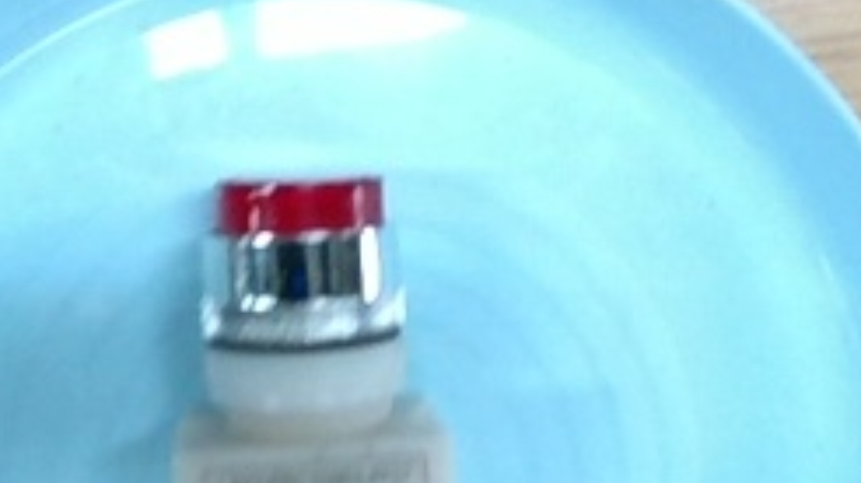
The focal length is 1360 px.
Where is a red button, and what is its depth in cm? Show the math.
Position in the image: (257, 204)
Opposite edges: (217, 210), (382, 202)
Size in the image = sqrt((382 - 217)^2 + (210 - 202)^2) = 165 px
Real size: about 2.3 cm
Distance from the camera = focal length * real size / size in the image = 1360 * 2.3 / 165 = 19.0 cm
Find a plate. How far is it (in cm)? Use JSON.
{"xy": [684, 337], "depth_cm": 21.0}
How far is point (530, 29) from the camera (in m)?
0.20
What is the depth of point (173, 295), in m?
0.20
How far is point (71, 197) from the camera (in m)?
0.20
